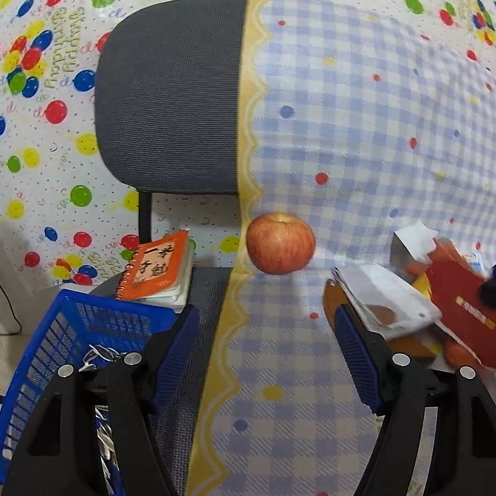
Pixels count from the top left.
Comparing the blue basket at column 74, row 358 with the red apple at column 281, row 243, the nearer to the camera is the blue basket.
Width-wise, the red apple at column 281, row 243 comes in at 8.3 centimetres.
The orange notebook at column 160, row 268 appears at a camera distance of 24.2 centimetres.
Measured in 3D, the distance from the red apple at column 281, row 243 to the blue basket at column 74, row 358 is 23.7 centimetres.
